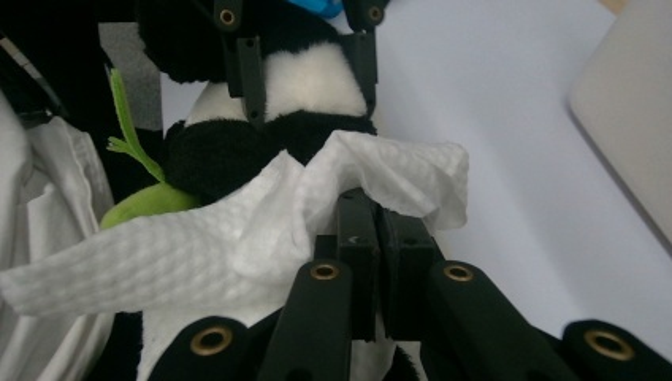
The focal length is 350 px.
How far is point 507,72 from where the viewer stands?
342 mm

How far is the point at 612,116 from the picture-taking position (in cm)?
26.4

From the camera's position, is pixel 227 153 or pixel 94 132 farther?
pixel 94 132

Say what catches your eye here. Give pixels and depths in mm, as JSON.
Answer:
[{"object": "white wet wipe", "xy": [240, 238], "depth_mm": 96}, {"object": "panda", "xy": [317, 81], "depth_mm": 146}]

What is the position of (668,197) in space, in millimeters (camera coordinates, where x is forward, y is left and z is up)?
(232, -224, -5)

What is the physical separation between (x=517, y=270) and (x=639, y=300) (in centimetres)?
7.6

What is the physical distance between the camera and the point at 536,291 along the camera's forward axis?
0.740ft

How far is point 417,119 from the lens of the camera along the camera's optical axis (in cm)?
30.7

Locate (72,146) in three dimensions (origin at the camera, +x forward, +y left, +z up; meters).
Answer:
(0.333, 0.257, 0.043)

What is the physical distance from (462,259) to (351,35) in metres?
0.165

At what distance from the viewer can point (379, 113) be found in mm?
310

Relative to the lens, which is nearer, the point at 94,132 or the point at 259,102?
the point at 259,102

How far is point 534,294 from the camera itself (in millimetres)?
224

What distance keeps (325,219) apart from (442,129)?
23.7cm

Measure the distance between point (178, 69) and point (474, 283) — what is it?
0.159 meters

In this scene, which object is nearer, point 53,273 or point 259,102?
point 53,273

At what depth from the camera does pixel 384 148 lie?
0.295ft

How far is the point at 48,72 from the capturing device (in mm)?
441
